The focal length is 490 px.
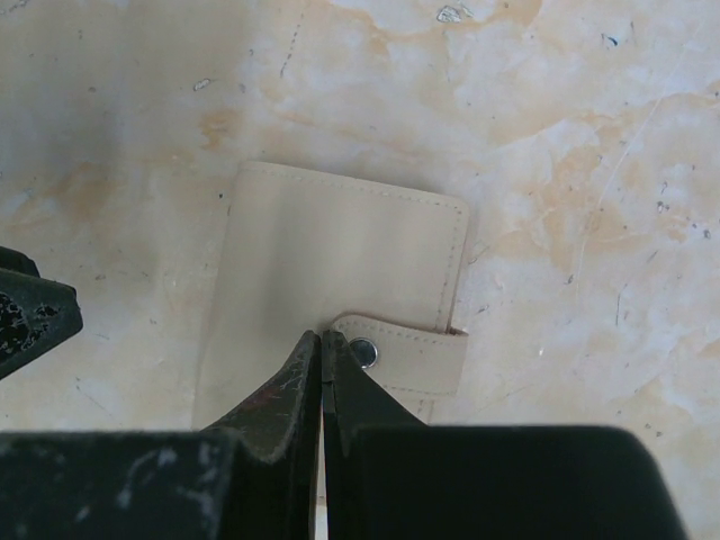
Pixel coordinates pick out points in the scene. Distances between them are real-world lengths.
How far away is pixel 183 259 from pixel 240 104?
0.180ft

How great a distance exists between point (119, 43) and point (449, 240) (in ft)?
0.406

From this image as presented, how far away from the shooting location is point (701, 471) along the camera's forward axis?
189 mm

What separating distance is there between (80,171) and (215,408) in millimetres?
89

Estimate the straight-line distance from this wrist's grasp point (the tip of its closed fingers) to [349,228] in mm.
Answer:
35

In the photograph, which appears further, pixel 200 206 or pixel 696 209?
pixel 696 209

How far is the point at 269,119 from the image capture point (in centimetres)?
16.1

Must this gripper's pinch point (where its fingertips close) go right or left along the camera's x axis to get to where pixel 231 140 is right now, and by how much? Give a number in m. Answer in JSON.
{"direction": "left", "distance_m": 0.032}

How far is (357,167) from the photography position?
0.543 feet

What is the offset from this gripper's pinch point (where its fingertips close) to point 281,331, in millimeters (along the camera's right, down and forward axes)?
(-14, -2, 4)

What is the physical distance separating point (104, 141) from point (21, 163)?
27 mm

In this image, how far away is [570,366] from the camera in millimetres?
180

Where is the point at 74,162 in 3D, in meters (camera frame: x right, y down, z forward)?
(-0.093, -0.035, 0.154)

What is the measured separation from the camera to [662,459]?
0.613 feet

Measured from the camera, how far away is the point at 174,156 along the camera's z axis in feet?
0.518

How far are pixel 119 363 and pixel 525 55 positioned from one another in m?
0.174

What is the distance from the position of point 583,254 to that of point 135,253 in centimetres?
15.6

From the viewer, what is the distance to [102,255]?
6.18 inches

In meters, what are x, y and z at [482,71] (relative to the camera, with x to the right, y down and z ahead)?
(0.042, -0.068, 0.169)

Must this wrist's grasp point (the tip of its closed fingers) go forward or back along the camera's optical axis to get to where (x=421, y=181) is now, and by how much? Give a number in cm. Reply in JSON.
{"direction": "forward", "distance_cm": 2.0}

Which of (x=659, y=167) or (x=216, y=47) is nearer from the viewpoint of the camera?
(x=216, y=47)

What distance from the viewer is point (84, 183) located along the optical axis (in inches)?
6.09

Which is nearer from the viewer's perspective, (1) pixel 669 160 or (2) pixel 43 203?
(2) pixel 43 203

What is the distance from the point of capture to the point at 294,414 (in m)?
0.084

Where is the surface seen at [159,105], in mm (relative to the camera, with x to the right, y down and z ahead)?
(-66, -54, 156)
